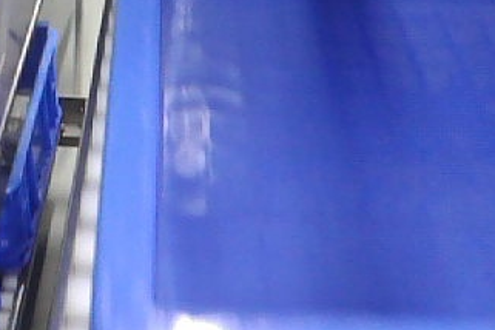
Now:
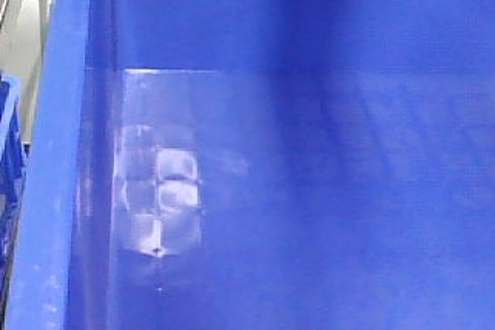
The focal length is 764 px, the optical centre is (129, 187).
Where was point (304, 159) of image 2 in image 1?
[344, 71]
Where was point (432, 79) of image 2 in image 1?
[466, 5]
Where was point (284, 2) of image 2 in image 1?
out of view
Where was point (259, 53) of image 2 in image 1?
out of view
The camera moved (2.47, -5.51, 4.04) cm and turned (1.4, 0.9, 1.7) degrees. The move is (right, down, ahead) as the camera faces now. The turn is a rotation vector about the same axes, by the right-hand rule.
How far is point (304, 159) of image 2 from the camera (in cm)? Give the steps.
Same point in image 1: (344, 71)
Lens distortion: small
With the camera's turn undone = (344, 71) rotated by (-1.4, -0.9, -1.7) degrees = (327, 84)
Parallax in y = 84 - 159 = -75 px
Pixels from centre = 84 - 187 = -103 px
Depth = (focal length * move down - pixels from centre * move ahead) / parallax = (764 * (-5.51) - (-103) * 4.04) / (-75) = (-4209.64 - (-416.12)) / (-75) = -3793.52 / (-75) = 50.6 cm
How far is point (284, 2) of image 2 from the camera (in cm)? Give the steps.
Same point in image 1: out of view, so can't triangulate
Depth by eye: about 54.3 cm
